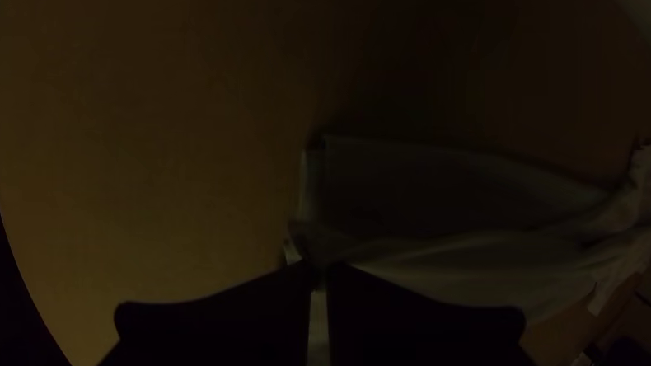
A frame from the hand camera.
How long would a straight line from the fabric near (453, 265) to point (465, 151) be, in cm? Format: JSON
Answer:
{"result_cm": 6.7}
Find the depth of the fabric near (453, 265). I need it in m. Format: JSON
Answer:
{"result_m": 0.151}
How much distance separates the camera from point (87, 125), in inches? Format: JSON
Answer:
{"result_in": 5.0}
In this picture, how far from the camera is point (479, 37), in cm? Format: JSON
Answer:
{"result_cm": 14.3}
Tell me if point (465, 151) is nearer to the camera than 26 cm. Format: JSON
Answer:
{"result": true}
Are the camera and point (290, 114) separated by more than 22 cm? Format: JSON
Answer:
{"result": false}
